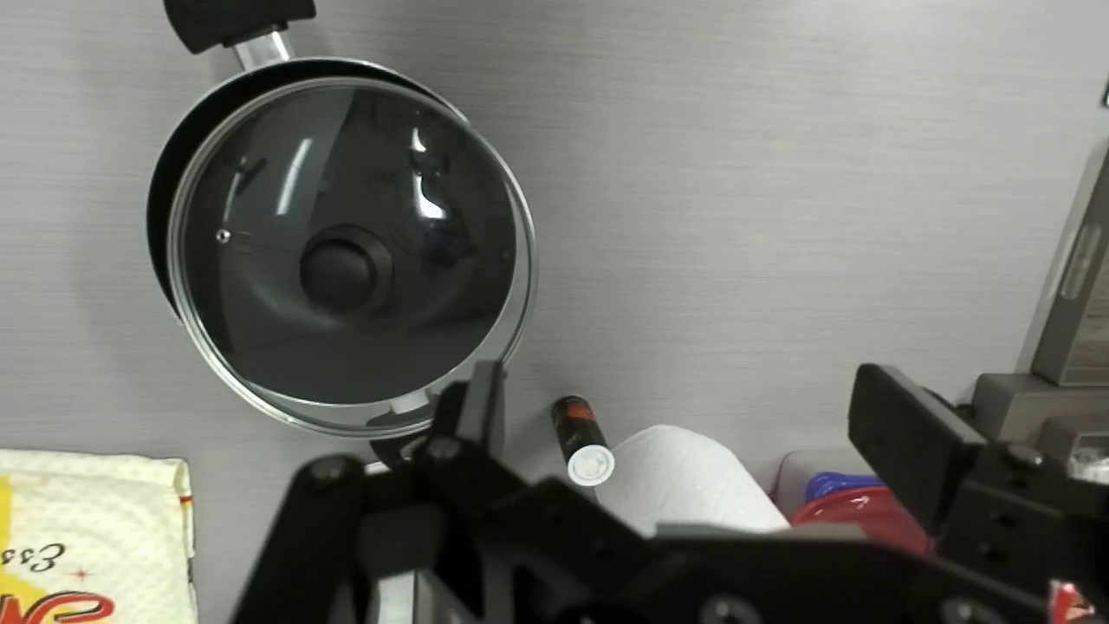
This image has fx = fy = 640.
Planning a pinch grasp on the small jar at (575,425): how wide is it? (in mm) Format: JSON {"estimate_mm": 39}
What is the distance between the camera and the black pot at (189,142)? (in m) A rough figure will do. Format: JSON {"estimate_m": 0.40}
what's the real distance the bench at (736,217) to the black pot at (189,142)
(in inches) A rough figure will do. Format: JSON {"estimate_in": 17}
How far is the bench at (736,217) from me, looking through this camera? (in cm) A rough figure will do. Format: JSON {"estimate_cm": 58}
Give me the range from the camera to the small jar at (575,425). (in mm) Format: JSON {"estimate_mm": 559}
